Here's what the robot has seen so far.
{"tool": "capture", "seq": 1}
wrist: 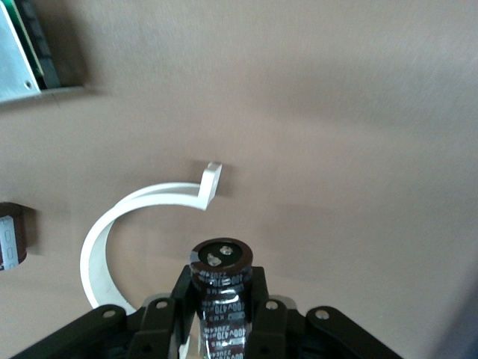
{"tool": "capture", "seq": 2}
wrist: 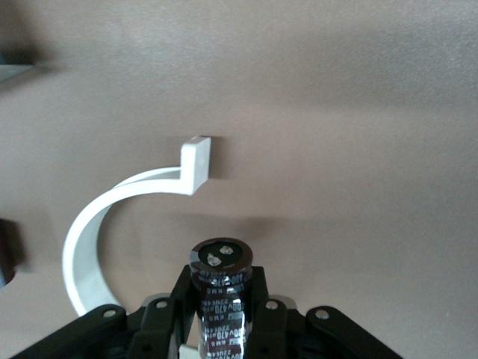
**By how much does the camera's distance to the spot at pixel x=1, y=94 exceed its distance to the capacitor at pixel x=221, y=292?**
Around 40 mm.

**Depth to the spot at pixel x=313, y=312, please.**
Around 110 mm.

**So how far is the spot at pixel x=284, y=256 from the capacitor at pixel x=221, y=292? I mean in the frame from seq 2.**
Around 65 mm.

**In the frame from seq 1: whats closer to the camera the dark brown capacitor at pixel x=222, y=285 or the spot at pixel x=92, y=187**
The dark brown capacitor at pixel x=222, y=285.

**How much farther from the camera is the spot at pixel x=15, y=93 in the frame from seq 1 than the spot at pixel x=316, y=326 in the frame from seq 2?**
54 mm.

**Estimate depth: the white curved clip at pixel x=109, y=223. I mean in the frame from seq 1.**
Around 208 mm.

